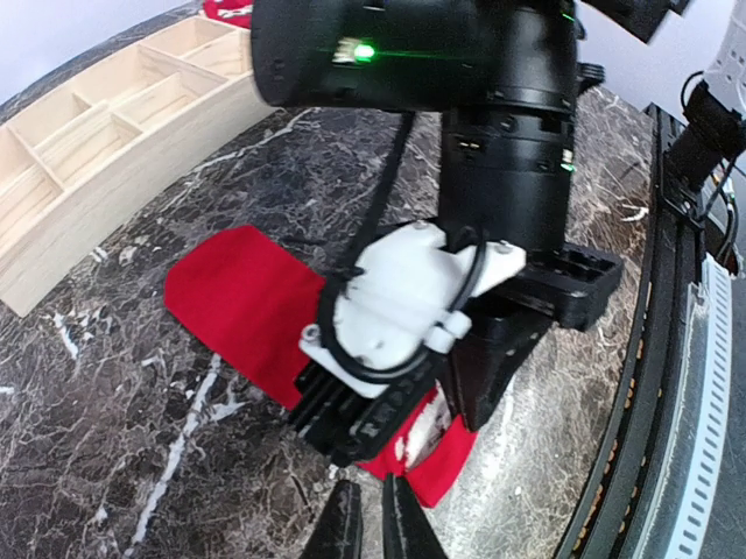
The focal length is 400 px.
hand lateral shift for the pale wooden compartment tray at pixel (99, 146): left 8.7 inches
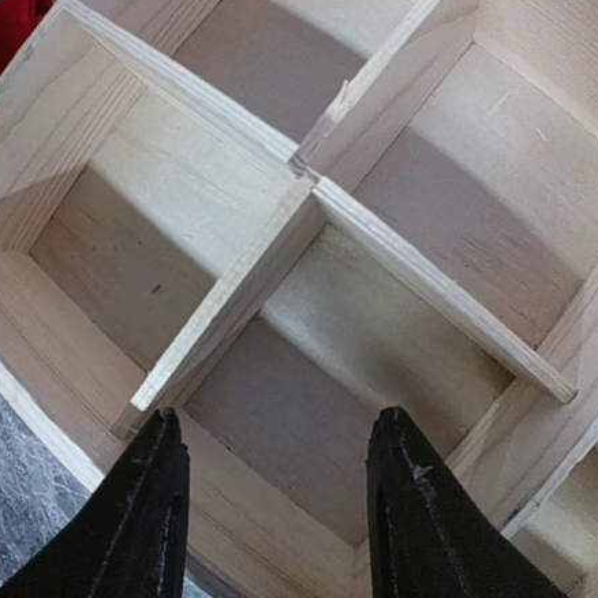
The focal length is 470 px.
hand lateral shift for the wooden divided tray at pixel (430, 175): right 1.7 inches
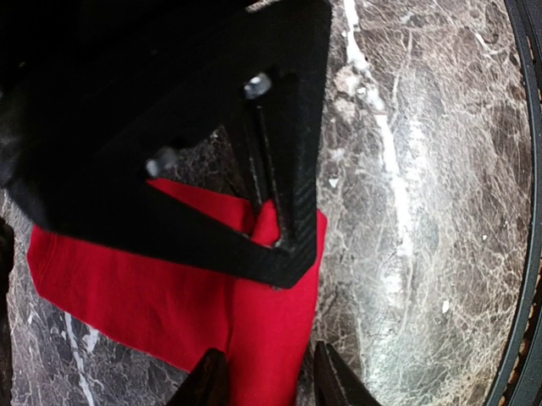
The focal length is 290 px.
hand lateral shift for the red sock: left 1.6 inches
